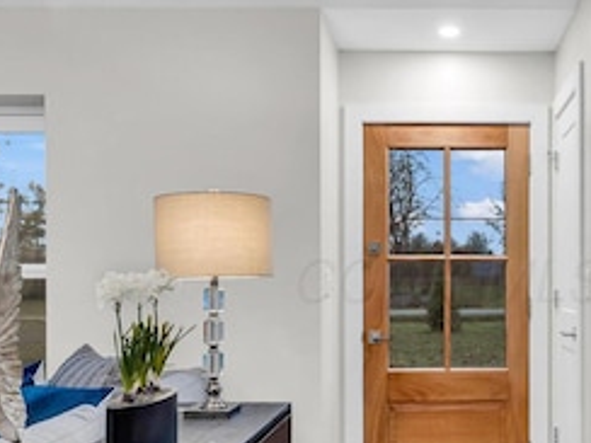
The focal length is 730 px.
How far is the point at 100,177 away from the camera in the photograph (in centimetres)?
348

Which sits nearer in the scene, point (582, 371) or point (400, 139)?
point (582, 371)

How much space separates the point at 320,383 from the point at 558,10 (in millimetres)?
1962

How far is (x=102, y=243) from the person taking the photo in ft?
11.3

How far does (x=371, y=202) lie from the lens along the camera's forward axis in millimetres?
3818

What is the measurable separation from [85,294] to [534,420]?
7.31 feet

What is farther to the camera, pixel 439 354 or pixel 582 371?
pixel 439 354

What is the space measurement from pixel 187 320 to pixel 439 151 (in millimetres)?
1513

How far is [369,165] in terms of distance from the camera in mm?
3836

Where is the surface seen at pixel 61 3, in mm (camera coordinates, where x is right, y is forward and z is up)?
(-963, 3552, 928)

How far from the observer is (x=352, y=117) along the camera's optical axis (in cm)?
382

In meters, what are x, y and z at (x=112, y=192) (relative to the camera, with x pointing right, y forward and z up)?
(-0.76, 3.46, 0.11)

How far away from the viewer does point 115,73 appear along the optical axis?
3515 millimetres

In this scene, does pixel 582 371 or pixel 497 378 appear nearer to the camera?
pixel 582 371

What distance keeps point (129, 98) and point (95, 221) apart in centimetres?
56

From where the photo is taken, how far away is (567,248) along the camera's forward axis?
323 cm

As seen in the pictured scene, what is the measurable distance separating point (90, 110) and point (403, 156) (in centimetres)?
147

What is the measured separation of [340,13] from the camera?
3.36 metres

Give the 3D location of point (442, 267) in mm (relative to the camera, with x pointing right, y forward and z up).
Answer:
(770, 3743, -241)

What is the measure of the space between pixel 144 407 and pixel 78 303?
1784 mm

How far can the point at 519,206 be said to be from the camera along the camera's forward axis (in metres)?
3.69
